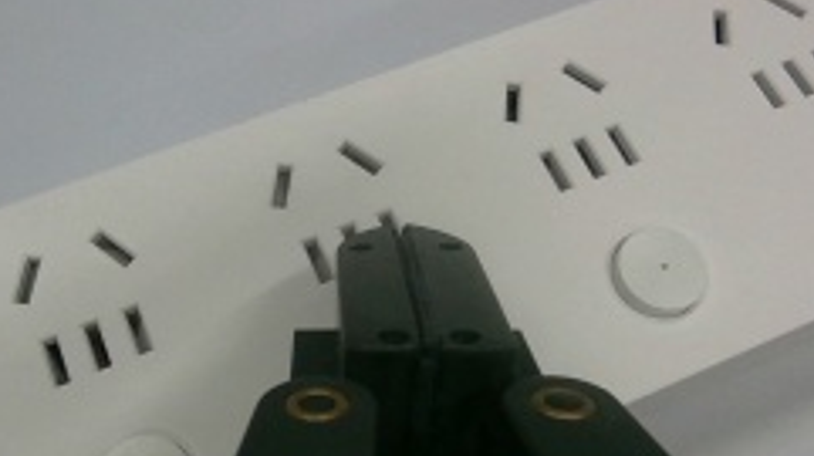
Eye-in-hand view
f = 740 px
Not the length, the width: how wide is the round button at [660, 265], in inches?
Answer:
0.6 inches.
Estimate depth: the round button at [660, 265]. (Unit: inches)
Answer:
4.6 inches.
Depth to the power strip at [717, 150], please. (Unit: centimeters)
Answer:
12.4 centimeters.
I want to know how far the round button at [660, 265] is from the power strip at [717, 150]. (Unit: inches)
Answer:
1.0 inches.
